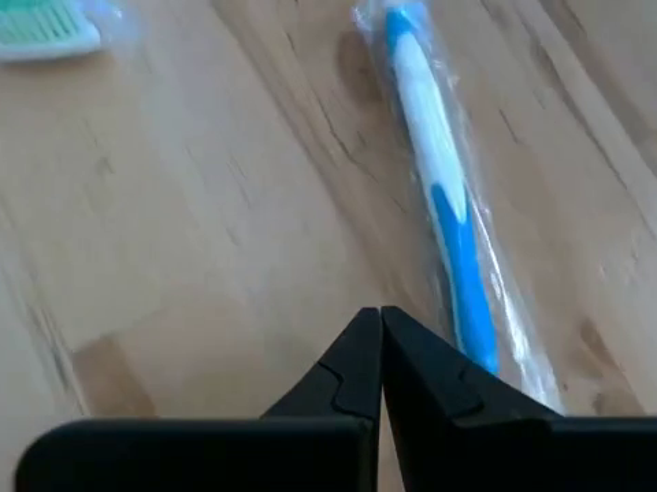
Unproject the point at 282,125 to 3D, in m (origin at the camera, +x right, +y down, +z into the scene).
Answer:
(-0.014, -0.037, 0.135)

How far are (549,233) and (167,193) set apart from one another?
0.377 feet

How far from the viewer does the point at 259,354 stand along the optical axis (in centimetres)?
12.2

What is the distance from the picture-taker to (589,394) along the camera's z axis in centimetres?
12.5

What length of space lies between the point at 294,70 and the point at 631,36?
0.389ft

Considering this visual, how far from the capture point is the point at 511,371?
0.125 meters

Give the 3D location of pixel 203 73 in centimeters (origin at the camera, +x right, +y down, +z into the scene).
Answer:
(-3.8, -5.3, 13.6)

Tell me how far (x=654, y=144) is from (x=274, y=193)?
0.126 metres

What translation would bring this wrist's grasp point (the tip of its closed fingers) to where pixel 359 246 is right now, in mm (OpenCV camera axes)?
(-5, -18, 21)

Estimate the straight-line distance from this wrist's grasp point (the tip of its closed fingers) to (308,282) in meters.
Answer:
0.028

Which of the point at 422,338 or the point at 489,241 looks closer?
the point at 422,338

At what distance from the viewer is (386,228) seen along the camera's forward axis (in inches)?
5.15

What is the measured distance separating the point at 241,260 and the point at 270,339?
2.4 centimetres

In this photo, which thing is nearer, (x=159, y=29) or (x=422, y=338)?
(x=422, y=338)

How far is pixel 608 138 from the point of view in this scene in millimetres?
142

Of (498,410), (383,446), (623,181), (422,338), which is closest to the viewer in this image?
(498,410)

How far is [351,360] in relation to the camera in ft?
0.244

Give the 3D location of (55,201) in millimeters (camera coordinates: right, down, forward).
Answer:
(-76, -12, 126)

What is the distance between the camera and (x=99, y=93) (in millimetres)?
133

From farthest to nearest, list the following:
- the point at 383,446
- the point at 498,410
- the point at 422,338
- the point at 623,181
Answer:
the point at 623,181 → the point at 383,446 → the point at 422,338 → the point at 498,410

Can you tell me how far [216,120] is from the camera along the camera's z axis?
13.4 centimetres

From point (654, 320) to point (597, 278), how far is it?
0.022m

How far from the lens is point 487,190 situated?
13.5cm

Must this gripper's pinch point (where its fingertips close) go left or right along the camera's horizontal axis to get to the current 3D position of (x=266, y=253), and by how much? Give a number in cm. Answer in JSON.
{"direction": "left", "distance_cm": 3.2}

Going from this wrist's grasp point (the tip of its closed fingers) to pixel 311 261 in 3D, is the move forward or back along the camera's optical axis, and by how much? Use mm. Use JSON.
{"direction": "forward", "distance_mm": 19}

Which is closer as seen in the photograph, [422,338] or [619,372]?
[422,338]
